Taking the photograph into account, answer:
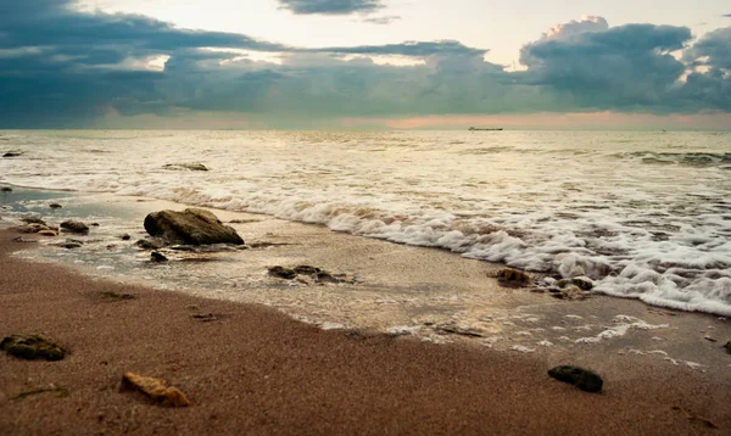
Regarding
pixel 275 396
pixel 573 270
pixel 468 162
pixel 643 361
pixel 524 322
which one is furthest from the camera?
pixel 468 162

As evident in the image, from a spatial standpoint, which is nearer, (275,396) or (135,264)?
(275,396)

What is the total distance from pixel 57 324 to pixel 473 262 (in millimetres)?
4379

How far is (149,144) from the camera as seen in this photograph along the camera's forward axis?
167ft

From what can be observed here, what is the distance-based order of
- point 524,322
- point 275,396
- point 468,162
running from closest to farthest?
point 275,396
point 524,322
point 468,162

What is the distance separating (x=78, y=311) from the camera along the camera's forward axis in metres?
4.18

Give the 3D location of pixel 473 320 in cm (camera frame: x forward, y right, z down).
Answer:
(430, 86, 82)

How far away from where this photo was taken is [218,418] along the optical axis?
2561mm

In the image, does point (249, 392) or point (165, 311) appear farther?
point (165, 311)

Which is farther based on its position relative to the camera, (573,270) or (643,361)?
(573,270)

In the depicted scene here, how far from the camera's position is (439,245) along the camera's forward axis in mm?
7359

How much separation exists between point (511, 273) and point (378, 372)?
2804 millimetres

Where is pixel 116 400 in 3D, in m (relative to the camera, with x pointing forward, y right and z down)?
(2.68, -1.23, 0.90)

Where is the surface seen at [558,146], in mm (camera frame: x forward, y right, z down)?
(39250, 14003, -5168)

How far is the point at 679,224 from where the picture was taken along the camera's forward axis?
7938 mm

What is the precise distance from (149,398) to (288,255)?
13.2ft

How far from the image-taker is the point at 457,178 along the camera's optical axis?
1566 cm

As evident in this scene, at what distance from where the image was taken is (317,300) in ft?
15.5

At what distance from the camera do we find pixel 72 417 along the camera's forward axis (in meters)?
2.51

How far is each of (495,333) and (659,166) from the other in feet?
66.5

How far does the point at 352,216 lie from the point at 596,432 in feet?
22.0

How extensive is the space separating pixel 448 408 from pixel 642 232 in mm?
5717

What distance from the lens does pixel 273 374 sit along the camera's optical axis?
3.11 meters
